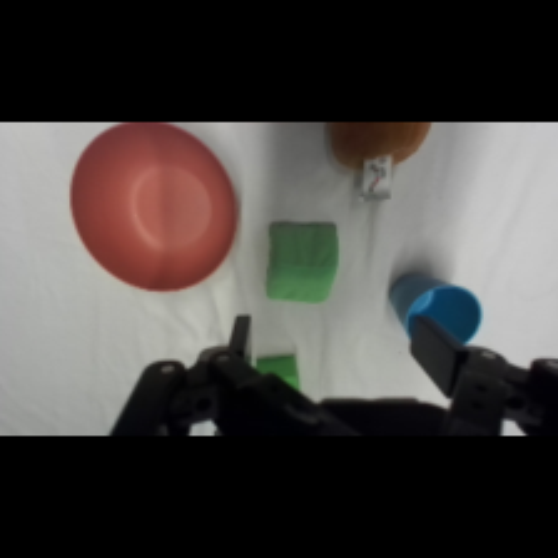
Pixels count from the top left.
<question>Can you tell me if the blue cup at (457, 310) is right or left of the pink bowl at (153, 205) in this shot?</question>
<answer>right</answer>
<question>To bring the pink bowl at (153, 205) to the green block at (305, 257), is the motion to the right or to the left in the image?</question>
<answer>right</answer>
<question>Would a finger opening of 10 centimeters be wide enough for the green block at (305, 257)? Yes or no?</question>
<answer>yes</answer>
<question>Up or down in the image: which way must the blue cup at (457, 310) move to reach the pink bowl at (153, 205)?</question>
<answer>up</answer>
